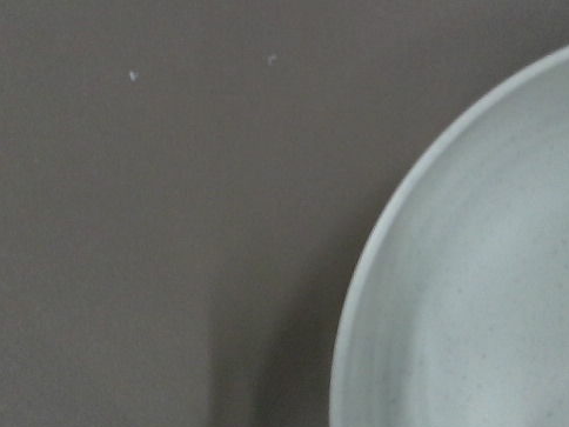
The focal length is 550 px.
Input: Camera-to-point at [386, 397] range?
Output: Approx. 140 mm
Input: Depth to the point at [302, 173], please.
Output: Approx. 156 mm
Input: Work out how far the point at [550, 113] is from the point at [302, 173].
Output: Approx. 67 mm
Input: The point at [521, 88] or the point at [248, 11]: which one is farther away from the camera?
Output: The point at [248, 11]
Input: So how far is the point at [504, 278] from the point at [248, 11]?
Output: Approx. 104 mm
